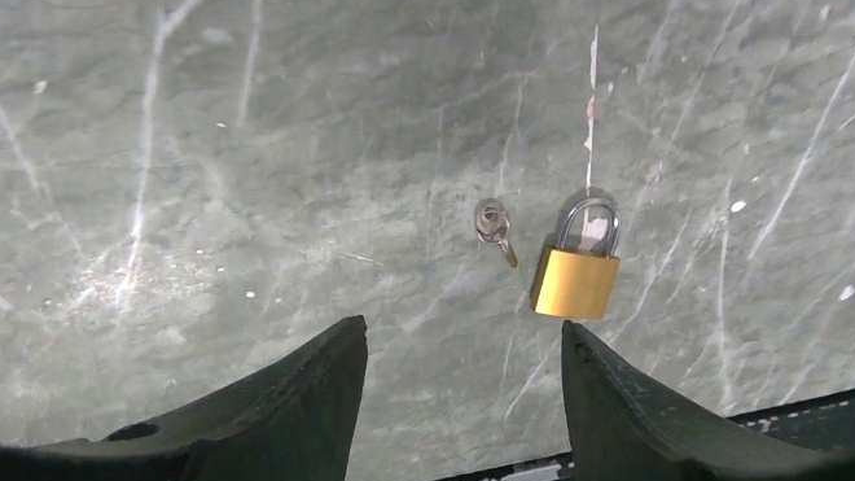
- If the brass padlock were removed, would the number of items to the right of the gripper, from the camera's view, go down? Format: JSON
- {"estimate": "yes"}
- Pushing the brass padlock from its left side in the image, would it travel toward the edge or the middle of the photo? Format: JSON
- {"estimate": "the edge"}
